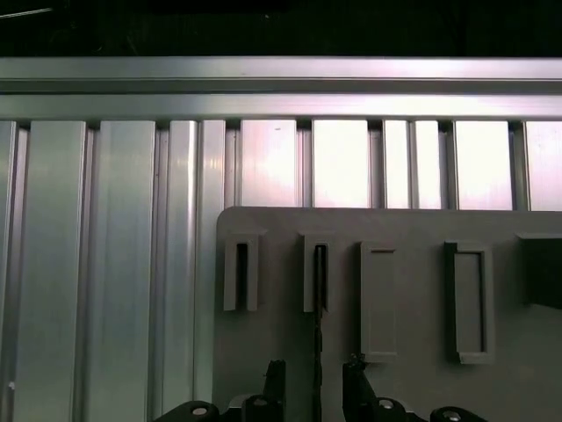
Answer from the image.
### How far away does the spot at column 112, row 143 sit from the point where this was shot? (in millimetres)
190 mm.

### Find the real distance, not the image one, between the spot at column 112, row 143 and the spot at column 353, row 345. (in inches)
6.6 in.

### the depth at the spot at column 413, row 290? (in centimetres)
18.0 cm.

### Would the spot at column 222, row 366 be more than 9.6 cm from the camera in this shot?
Yes.

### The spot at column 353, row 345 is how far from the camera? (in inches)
7.0 in.

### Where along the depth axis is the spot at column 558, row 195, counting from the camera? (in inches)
7.5 in.

